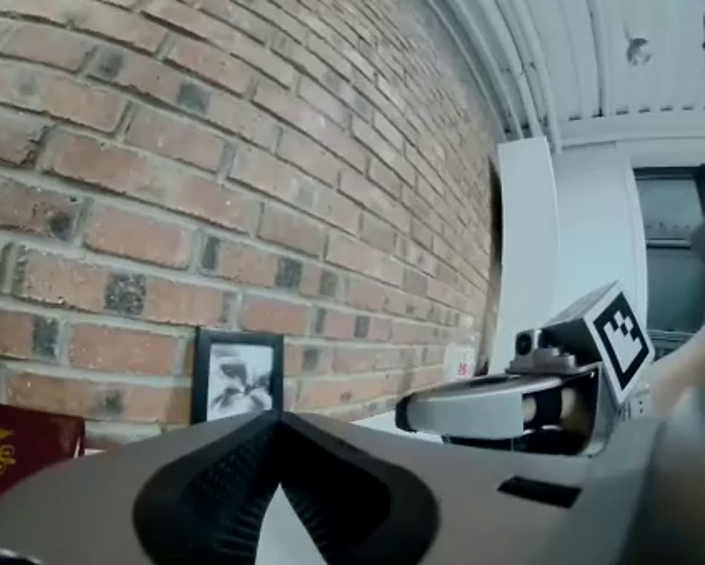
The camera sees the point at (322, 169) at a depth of thirty-seven centimetres.
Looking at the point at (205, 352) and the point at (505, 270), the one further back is the point at (505, 270).
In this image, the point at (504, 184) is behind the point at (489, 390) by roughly one hundred eight centimetres.
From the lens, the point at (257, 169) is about twenty-nine centimetres away.
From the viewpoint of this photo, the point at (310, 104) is thirty-five centimetres away.
